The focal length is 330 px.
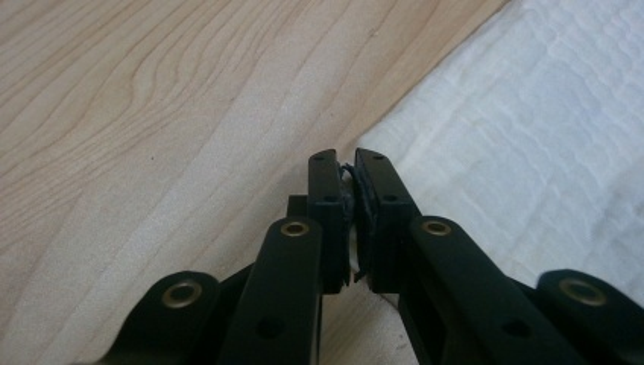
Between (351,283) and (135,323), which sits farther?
(351,283)

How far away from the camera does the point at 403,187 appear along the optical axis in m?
0.084

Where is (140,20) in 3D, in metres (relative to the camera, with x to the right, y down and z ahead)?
(-0.072, -0.064, 0.129)

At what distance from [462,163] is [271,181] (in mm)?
69

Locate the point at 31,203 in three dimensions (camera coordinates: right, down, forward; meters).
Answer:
(-0.095, 0.007, 0.106)

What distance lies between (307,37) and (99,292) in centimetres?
11.5

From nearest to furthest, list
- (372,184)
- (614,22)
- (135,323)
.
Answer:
1. (135,323)
2. (372,184)
3. (614,22)

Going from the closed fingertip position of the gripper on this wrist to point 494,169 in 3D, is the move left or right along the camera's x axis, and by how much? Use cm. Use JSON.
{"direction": "right", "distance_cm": 5.3}

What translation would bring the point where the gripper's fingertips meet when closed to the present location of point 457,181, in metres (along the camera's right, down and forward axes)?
(0.038, -0.002, 0.005)

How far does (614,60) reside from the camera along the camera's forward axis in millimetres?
136

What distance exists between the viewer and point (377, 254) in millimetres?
82

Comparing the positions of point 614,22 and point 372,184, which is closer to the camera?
point 372,184

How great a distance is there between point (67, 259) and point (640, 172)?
201 mm

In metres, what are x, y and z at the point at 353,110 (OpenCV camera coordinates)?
(0.011, -0.027, 0.123)

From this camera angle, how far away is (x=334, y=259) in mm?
83

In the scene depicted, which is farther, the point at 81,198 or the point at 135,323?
the point at 81,198

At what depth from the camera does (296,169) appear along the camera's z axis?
11.5 centimetres

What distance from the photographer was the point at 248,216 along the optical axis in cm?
10.9

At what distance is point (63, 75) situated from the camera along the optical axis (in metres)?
0.120

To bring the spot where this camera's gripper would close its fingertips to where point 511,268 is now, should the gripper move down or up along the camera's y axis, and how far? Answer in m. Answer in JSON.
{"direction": "down", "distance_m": 0.027}

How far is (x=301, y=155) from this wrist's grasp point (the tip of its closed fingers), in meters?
0.021

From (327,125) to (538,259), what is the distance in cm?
8.6

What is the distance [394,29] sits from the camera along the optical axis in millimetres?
134

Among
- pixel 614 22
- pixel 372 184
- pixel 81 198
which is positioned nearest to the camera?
pixel 372 184

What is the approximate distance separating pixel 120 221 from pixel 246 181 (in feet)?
0.138

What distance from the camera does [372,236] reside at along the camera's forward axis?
0.266 feet

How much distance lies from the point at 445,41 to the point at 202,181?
0.361 feet
